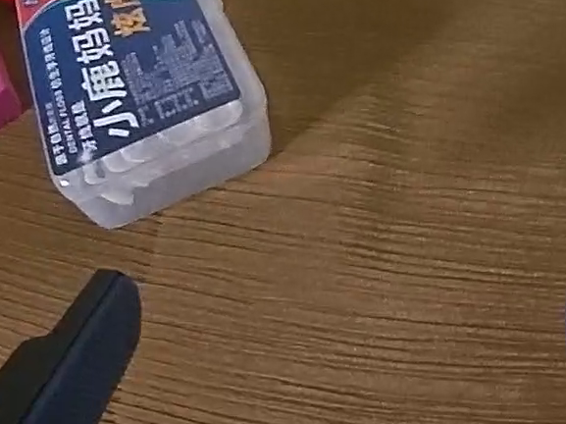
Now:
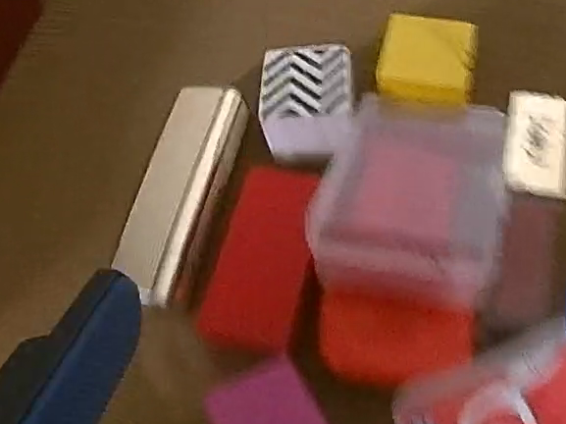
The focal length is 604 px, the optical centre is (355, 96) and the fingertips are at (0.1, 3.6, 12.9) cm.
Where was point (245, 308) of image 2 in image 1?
out of view
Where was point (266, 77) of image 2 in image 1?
out of view
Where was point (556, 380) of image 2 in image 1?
out of view
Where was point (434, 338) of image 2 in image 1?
out of view
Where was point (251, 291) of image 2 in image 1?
out of view
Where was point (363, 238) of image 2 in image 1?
out of view
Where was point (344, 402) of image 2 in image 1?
[2, 11]
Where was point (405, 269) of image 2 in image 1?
out of view
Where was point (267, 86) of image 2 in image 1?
out of view
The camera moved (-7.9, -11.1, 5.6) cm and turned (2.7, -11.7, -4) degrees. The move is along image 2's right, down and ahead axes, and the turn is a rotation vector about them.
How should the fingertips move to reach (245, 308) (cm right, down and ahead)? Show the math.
In image 1: out of view, so can't triangulate
Estimated depth ≈ 16.2 cm
Right of the camera ≈ -3.1 cm
Down from the camera ≈ 6.0 cm
Offset = (right, down, depth) - fingertips = (-3.1, 6.0, 16.2) - (0.1, 3.6, 12.9) = (-3.2, 2.4, 3.3) cm
If I closed now, would that point be between the fingertips? no
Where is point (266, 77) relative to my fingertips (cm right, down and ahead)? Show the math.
In image 1: out of view, so can't triangulate
Estimated depth ≈ 19.6 cm
Right of the camera = (x - centre x) · depth / focal length = (266 - 355) · 19.6 / 604 = -2.9 cm
Down from the camera = (y - centre y) · depth / focal length = (77 - 96) · 19.6 / 604 = -0.6 cm
Offset = (right, down, depth) - fingertips = (-2.9, -0.6, 19.6) - (0.1, 3.6, 12.9) = (-3.0, -4.2, 6.7) cm
If I closed now, would that point be between the fingertips? no
